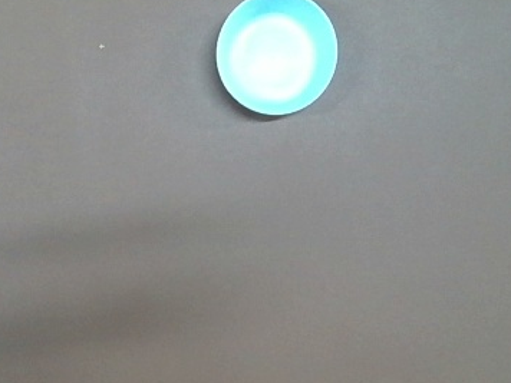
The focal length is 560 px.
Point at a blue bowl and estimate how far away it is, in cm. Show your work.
Position in the image: (277, 50)
Endpoints: (232, 96), (320, 9)
Apparent size = √((320 − 232)² + (96 − 9)²) = 124 px
Actual size ≈ 12.3 cm
Distance = focal length × actual size ÷ apparent size = 560 × 12.3 ÷ 124 = 55.5 cm
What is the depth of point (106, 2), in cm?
58.6
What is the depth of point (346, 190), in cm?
61.3
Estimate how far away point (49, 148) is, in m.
0.617
